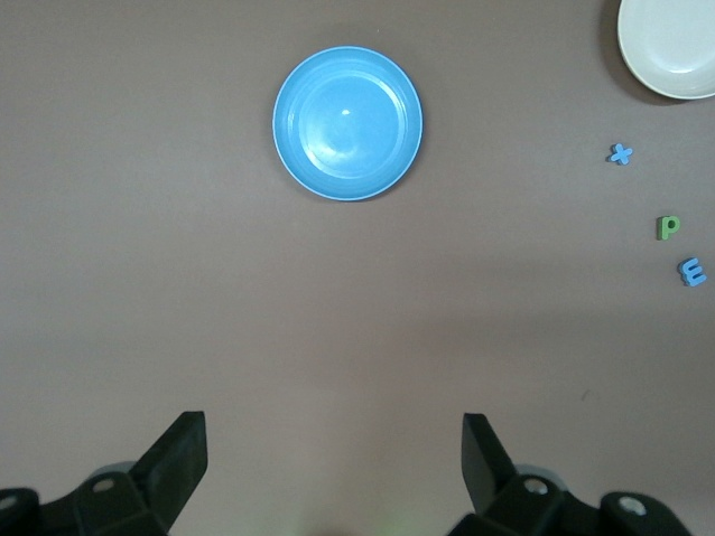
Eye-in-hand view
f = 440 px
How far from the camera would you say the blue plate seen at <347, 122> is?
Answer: 593 millimetres.
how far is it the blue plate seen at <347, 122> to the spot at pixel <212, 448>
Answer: 529 millimetres.
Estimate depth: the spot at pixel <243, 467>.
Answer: 672 millimetres.
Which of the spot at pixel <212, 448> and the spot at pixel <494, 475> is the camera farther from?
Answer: The spot at pixel <212, 448>.
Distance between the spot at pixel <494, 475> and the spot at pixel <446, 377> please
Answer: 549 millimetres.
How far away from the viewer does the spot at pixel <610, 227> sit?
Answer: 608 millimetres.
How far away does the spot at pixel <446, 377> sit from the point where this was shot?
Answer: 643 millimetres.
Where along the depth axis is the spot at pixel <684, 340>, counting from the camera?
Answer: 625 millimetres.
